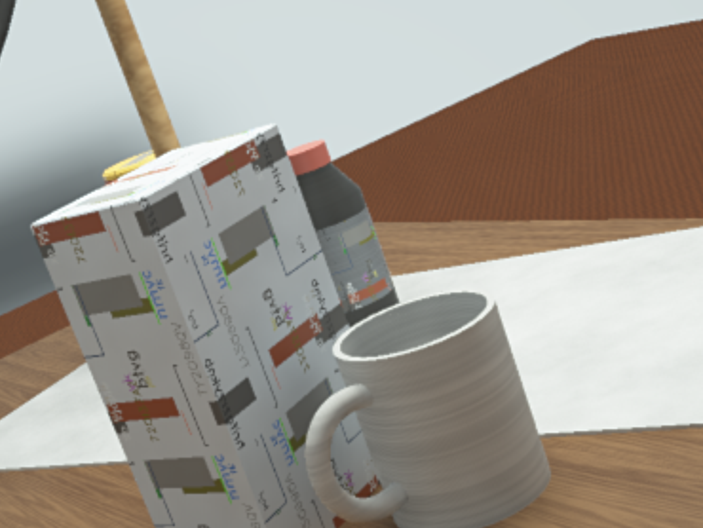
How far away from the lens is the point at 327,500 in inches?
20.20

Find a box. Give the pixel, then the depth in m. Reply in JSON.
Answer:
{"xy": [213, 350], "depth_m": 0.521}

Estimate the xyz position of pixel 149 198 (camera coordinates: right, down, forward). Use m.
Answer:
(-0.078, -0.025, 0.503)

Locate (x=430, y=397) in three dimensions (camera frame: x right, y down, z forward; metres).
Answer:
(0.031, 0.052, 0.516)

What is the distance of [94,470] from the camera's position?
2.477 ft

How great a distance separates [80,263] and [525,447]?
195 mm

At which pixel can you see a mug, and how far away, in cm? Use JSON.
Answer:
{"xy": [432, 418], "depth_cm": 51.8}

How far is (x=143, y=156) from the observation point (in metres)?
0.935

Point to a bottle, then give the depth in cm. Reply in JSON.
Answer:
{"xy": [344, 234], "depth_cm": 81.9}

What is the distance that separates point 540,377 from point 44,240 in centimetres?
26.1

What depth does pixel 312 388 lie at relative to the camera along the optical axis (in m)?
0.570

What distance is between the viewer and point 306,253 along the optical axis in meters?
0.580

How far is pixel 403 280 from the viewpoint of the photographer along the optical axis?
91.4 centimetres

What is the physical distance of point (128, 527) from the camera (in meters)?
0.654

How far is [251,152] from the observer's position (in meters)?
0.558
